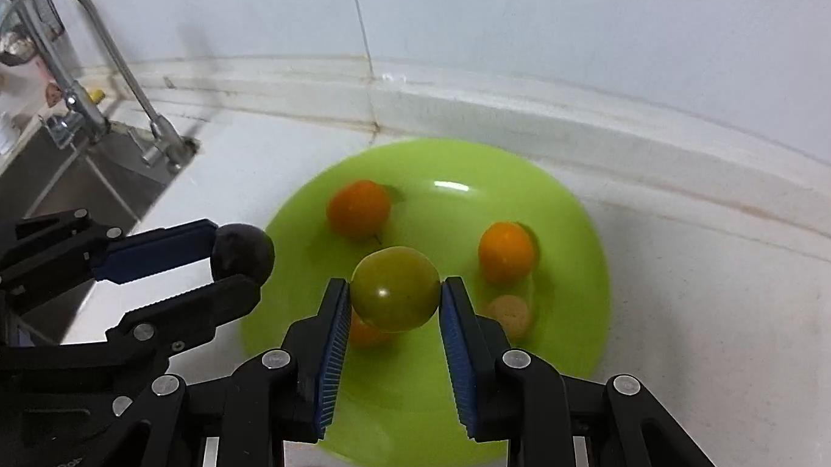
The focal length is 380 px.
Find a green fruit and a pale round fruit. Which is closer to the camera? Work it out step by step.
Green fruit: pixel (395, 287), depth ≈ 11.1 cm
Pale round fruit: pixel (507, 312), depth ≈ 17.4 cm
Depths: 11.1 < 17.4
Answer: green fruit
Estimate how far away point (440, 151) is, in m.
0.266
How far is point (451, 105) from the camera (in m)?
0.274
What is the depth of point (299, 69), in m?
0.322
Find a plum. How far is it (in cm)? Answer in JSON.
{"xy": [242, 252], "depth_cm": 13.7}
